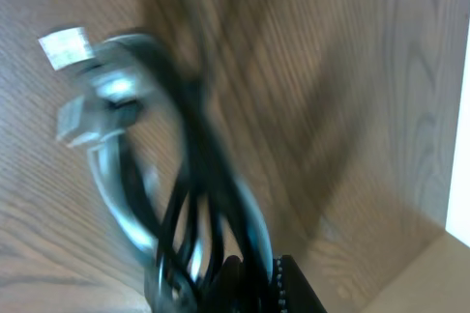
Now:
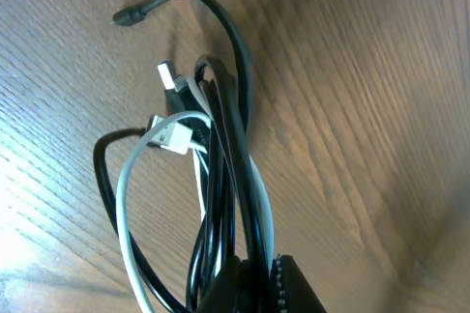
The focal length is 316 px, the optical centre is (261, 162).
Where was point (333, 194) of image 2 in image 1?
[243, 150]
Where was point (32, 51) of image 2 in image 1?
out of view
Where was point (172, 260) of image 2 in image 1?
[57, 215]
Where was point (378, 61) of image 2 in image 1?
[296, 12]
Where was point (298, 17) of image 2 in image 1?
out of view
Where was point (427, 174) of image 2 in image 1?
[337, 136]
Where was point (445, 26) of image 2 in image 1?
out of view
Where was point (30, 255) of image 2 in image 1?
out of view
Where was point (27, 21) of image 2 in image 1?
out of view
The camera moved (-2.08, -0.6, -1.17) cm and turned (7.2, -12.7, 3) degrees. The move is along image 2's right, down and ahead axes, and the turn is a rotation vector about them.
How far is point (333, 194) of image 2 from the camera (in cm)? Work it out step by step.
Match in image 1: (243, 150)
Lens distortion: small
Without the rotation = (243, 150) rotated by (-7.2, 12.7, -3) degrees = (314, 189)
Parallax in x = 314 - 333 = -19 px
Pixels from centre = 314 - 261 = 53 px
Depth = (focal length * move right - pixels from centre * move ahead) / parallax = (316 * (-2.08) - 53 * (-1.17)) / (-19) = (-657.28 - (-62.01)) / (-19) = -595.27 / (-19) = 31.3 cm
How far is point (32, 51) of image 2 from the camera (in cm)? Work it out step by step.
Match in image 1: out of view, so can't triangulate
Depth by eye ~ 17.8 cm
